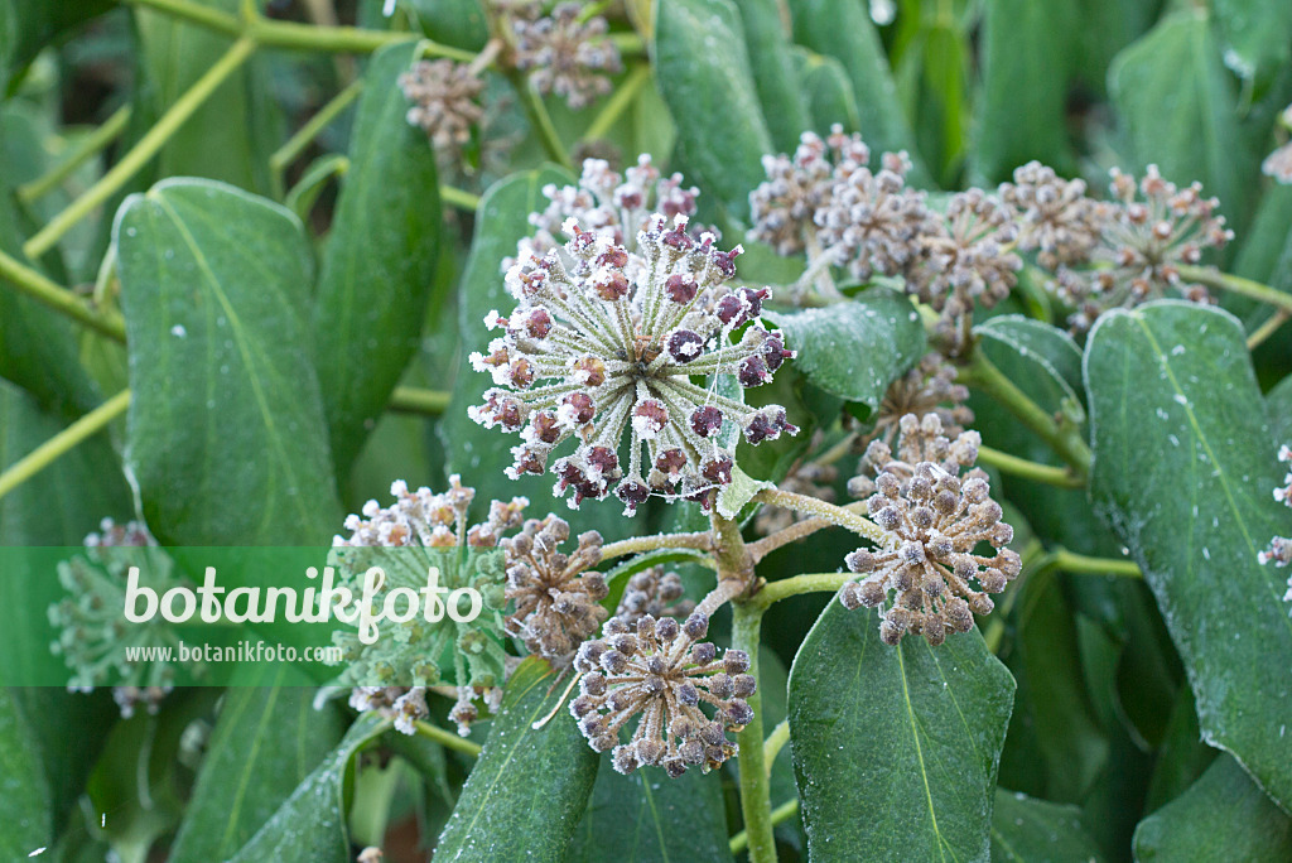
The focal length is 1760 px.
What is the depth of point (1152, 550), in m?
0.231
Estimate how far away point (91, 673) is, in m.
0.280
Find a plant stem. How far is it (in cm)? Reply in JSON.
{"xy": [141, 150], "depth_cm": 31.2}
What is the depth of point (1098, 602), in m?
0.275
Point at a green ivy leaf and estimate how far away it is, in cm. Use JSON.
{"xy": [376, 260], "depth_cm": 28.5}
